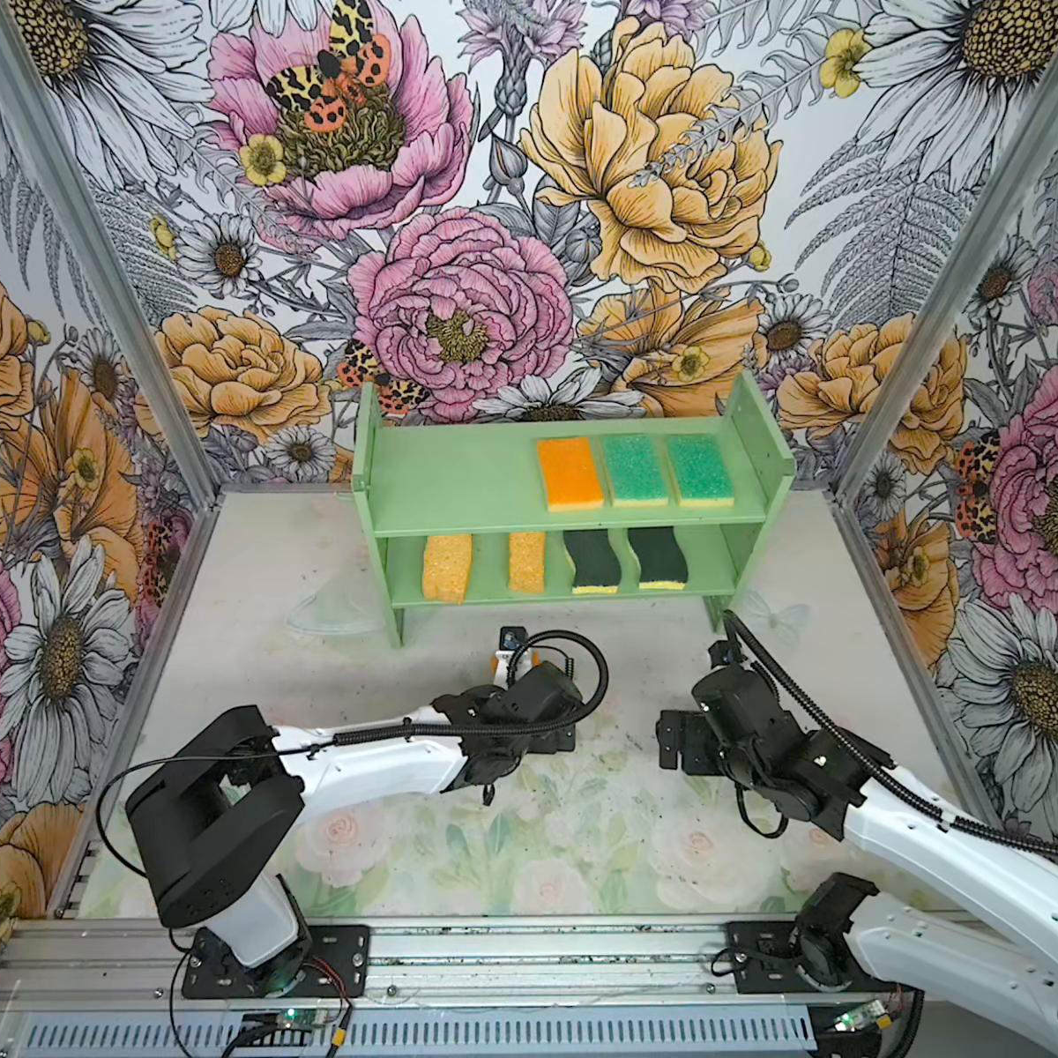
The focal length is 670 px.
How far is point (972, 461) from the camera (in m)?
0.96
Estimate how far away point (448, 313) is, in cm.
102.8
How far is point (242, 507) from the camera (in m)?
1.24
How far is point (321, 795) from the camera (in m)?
0.49
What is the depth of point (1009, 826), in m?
0.89
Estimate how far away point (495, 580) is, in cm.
94.0
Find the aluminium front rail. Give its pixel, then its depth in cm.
(459, 960), 76.5 cm
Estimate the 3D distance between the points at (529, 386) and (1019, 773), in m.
0.88
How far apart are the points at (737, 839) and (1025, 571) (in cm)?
50.7
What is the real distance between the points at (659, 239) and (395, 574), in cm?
60.3
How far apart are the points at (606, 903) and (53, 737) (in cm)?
71.8
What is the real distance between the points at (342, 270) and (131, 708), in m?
0.73
